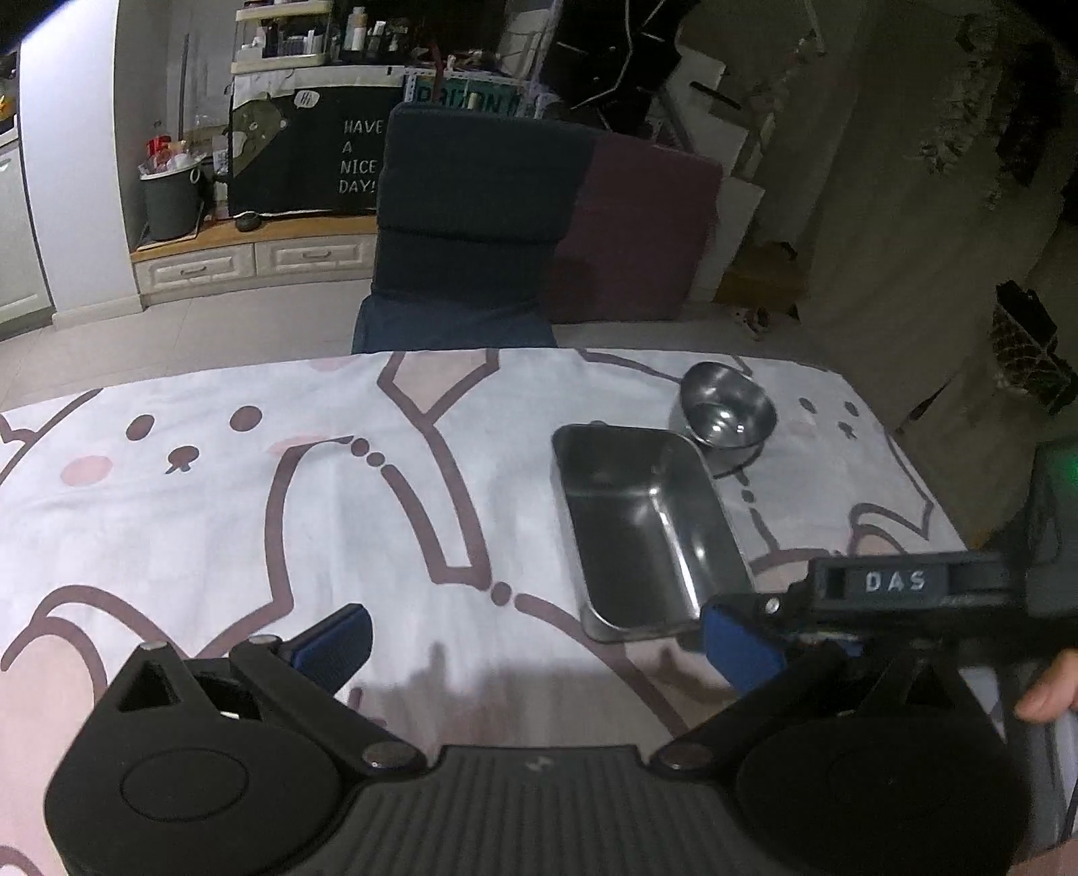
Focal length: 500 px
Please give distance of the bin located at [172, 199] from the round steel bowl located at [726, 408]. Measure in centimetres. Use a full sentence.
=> Measured in 3D, the distance from the bin located at [172, 199] to the round steel bowl located at [726, 408] is 192.9 cm.
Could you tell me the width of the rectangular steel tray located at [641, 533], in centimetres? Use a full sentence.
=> A grasp on the rectangular steel tray located at [641, 533] requires a jaw opening of about 10.0 cm.
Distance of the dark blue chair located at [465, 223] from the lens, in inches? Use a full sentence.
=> The camera is separated from the dark blue chair located at [465, 223] by 35.2 in.
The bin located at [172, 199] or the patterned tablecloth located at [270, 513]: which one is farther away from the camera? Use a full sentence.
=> In terms of distance to the camera, between the bin located at [172, 199] and the patterned tablecloth located at [270, 513] the larger belongs to the bin.
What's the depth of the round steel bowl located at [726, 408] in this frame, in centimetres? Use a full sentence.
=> The distance between the lens and the round steel bowl located at [726, 408] is 42.6 cm.
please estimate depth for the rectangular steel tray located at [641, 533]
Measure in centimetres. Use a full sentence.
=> From where the picture was taken, the rectangular steel tray located at [641, 533] is about 33.4 cm away.
